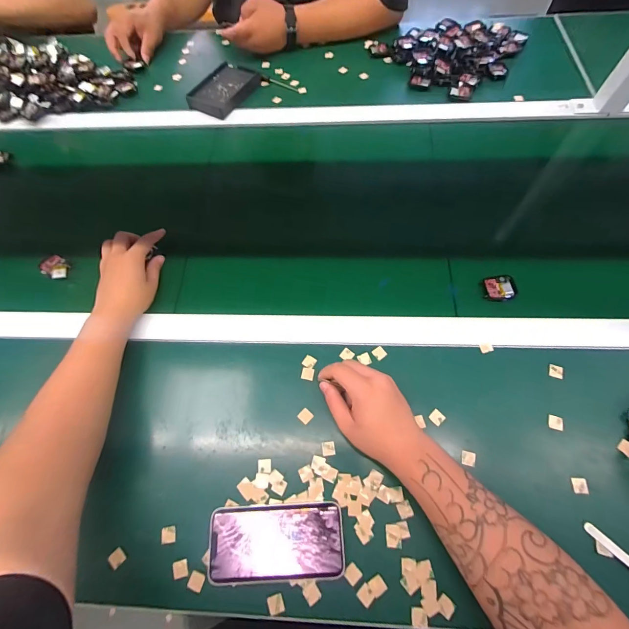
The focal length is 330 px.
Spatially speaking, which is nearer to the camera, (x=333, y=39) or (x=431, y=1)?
(x=333, y=39)

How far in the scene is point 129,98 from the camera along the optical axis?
684mm

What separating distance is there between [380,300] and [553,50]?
671 millimetres

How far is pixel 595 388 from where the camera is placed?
0.41 m

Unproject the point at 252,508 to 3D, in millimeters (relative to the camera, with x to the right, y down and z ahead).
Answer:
(-71, 224, 377)

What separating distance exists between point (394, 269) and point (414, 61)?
45.1cm

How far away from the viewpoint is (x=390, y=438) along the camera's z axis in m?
0.34

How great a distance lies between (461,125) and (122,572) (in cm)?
83.7

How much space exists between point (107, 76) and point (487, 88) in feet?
2.57

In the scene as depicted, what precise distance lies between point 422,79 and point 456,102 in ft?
0.28

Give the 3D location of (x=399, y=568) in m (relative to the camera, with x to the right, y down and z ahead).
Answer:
(0.092, 0.275, 0.354)

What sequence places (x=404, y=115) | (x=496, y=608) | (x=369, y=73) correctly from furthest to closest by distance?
(x=369, y=73) > (x=404, y=115) > (x=496, y=608)

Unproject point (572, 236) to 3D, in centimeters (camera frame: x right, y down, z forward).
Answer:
(56.0, -16.9, 70.7)

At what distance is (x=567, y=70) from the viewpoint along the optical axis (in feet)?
2.17

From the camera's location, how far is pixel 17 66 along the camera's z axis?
0.67 m

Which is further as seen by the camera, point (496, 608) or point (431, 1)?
point (431, 1)

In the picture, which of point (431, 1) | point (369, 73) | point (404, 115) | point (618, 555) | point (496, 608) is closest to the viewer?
point (496, 608)

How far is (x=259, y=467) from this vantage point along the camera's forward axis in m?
0.40

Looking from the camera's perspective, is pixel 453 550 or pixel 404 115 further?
pixel 404 115

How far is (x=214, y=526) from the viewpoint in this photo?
0.37 meters

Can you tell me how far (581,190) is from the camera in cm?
70.4

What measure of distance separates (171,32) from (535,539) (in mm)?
1133

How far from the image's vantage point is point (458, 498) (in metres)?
0.32
